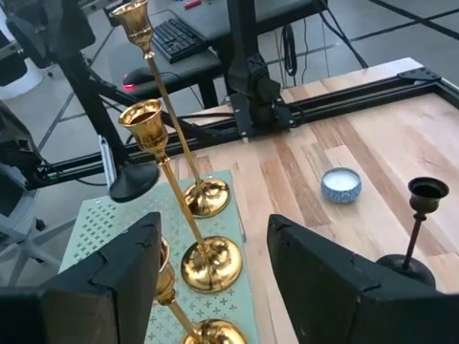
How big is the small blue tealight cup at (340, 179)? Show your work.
Actual span ≈ 6.3 cm
Edge pixels: (340, 167), (340, 203)
Apparent span = 203 - 167 = 36 px
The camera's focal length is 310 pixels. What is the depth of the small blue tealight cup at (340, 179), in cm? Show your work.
Distance = focal length * actual span / apparent span = 310 * 6.3 / 36 = 54.2 cm
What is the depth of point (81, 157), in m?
0.846
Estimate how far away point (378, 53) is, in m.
2.499
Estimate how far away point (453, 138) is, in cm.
55.5
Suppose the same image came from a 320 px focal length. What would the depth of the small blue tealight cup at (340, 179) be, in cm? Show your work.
Distance = focal length * actual span / apparent span = 320 * 6.3 / 36 = 56.0 cm
